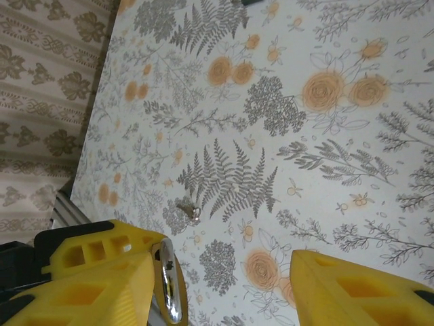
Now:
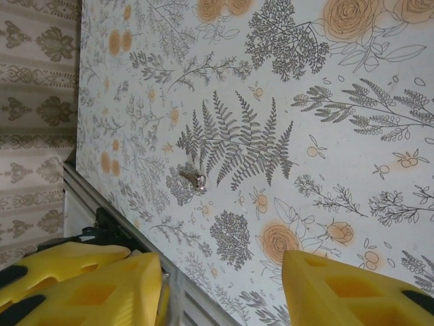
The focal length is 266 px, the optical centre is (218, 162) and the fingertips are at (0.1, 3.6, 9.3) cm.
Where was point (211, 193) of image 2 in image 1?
[204, 224]
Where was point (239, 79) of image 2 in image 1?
[237, 131]
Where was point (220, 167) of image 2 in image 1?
[214, 201]
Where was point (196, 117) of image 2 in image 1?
[197, 158]
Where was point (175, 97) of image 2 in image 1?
[181, 140]
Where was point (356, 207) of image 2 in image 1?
[323, 236]
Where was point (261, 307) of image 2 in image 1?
out of view
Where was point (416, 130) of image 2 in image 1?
[365, 178]
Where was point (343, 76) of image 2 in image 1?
[315, 136]
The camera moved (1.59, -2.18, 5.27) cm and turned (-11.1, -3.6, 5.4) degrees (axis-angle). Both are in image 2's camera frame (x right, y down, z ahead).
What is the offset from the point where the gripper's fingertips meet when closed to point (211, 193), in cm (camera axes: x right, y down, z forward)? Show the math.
Same point in image 1: (204, 224)
Lens distortion: small
Corrected for the turn = (204, 224) rotated by (11.1, 3.6, -5.4) degrees = (224, 172)
Disparity in y = 172 − 193 = -21 px
Pixels from centre = 172 − 162 = 10 px
Depth = (focal length × move down − pixels from centre × move ahead) / disparity = (266 × (-2.18) − 10 × 5.27) / (-21) = (-579.88 − 52.7) / (-21) = -632.58 / (-21) = 30.1 cm
Right of the camera = (x − centre x) × depth / focal length = (211 − 218) × 30.1 / 266 = -0.8 cm
Down from the camera = (y − centre y) × depth / focal length = (193 − 162) × 30.1 / 266 = 3.5 cm
Offset = (right, down, depth) − fingertips = (-0.8, 3.5, 30.1) − (0.1, 3.6, 9.3) = (-0.9, -0.1, 20.8) cm
If I closed now, would that point be between the fingertips? no
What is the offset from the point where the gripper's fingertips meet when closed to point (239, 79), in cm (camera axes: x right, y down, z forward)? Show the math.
Same point in image 1: (237, 131)
Lens distortion: small
Corrected for the turn = (237, 131) rotated by (11.1, 3.6, -5.4) degrees = (249, 74)
Disparity in x = 249 − 239 = 10 px
Pixels from centre = 249 − 218 = 31 px
Depth = (focal length × move right − pixels from centre × move ahead) / disparity = (266 × 1.59 − 31 × 5.27) / 10 = (422.94 − 163.37) / 10 = 259.57 / 10 = 26.0 cm
Right of the camera = (x − centre x) × depth / focal length = (239 − 218) × 26.0 / 266 = 2.1 cm
Down from the camera = (y − centre y) × depth / focal length = (79 − 162) × 26.0 / 266 = -8.1 cm
Offset = (right, down, depth) − fingertips = (2.1, -8.1, 26.0) − (0.1, 3.6, 9.3) = (2.0, -11.7, 16.7) cm
If I closed now, would that point be between the fingertips? no
